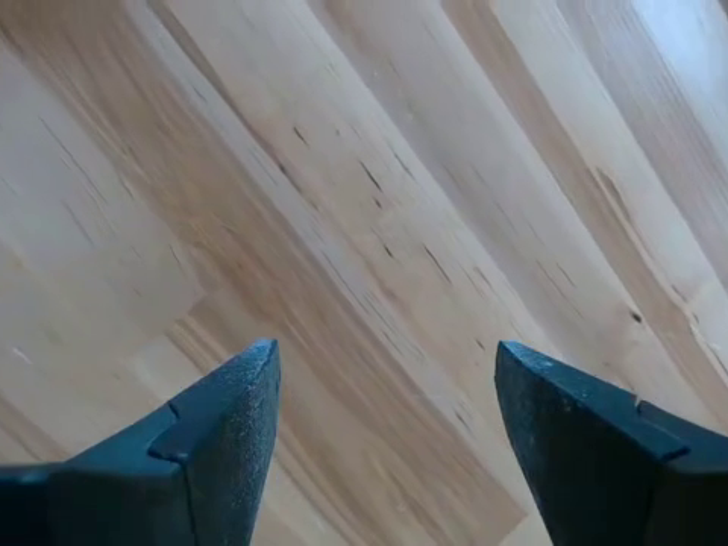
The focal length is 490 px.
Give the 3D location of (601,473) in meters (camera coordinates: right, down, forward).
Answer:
(0.034, 0.029, 0.071)

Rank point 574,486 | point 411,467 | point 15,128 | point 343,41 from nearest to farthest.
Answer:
point 574,486
point 15,128
point 343,41
point 411,467

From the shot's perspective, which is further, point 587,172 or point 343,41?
point 587,172

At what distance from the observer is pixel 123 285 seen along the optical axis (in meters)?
0.169

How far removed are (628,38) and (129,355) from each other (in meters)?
0.243

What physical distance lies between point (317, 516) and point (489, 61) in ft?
0.643

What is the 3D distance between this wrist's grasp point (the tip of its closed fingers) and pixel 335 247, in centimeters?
8.7

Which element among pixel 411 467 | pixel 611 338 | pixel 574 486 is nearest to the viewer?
pixel 574 486

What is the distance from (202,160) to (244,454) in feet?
0.403

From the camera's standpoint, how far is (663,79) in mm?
224

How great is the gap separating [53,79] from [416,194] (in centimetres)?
13.3

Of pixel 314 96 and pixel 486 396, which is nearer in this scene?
pixel 314 96

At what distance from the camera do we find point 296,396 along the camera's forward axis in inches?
7.49

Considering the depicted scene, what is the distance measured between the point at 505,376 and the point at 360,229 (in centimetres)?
10.2

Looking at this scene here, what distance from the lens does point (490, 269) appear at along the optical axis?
209 mm

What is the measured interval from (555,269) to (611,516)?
160 millimetres

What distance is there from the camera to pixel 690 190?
0.234m

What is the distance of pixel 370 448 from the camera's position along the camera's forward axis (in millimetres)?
201

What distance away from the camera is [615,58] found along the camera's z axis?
8.52 inches

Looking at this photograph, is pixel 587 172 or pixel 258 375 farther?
pixel 587 172

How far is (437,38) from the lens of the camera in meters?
0.193

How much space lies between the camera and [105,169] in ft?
0.539

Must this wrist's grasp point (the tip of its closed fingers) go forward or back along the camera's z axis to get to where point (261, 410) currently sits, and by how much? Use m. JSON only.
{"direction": "back", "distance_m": 0.022}

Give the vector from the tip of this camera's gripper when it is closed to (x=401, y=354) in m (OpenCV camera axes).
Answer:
(0.008, 0.014, 0.092)

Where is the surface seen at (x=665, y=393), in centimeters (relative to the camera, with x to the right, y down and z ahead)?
(14.5, 5.8, 24.1)

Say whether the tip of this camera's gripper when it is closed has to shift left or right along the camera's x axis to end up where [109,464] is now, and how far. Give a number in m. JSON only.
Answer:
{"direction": "left", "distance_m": 0.036}

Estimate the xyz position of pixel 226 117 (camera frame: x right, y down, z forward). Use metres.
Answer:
(-0.049, -0.055, 0.174)
